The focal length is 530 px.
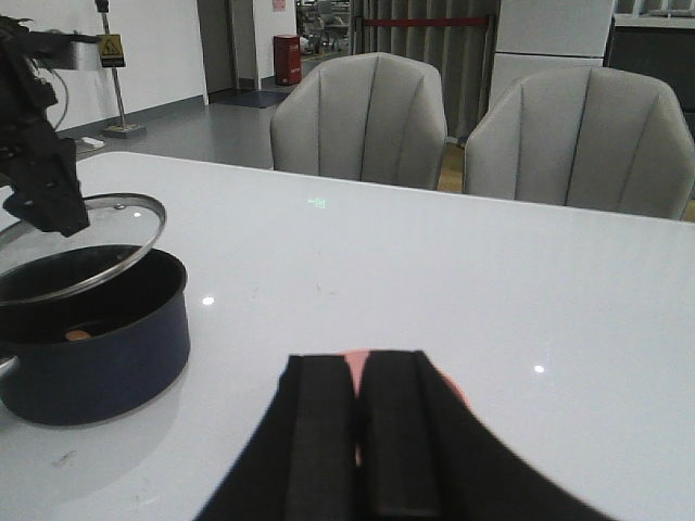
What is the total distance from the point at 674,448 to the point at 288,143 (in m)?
1.178

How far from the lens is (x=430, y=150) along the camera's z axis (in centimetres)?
130.9

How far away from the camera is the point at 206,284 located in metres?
0.648

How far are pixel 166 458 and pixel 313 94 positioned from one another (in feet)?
3.884

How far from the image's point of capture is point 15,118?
0.370 metres

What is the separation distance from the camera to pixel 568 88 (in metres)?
1.264

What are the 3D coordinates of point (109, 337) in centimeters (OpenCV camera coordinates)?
(-17.6, 6.7, 40.3)

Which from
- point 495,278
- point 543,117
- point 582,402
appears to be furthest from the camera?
point 543,117

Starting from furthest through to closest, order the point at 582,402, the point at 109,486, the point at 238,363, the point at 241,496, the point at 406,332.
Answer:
the point at 406,332 > the point at 238,363 > the point at 582,402 > the point at 109,486 > the point at 241,496

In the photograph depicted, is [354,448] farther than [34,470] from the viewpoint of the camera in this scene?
No

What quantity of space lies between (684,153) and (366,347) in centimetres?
92.4

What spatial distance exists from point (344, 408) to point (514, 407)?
0.411 metres

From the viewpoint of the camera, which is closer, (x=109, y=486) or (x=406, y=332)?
(x=109, y=486)

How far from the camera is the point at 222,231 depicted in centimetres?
79.2

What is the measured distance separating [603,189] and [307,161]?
2.435 feet

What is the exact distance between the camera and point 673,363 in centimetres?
52.0

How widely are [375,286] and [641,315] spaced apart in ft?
0.972

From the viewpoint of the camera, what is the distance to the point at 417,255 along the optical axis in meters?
0.722

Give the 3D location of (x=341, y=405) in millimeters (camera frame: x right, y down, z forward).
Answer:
(-1, 28, 95)

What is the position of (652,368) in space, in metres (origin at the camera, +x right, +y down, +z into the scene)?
(0.292, 0.114, 0.511)

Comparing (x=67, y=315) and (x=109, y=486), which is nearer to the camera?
(x=109, y=486)

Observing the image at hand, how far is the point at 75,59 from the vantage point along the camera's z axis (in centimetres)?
40.8

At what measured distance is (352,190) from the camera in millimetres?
957
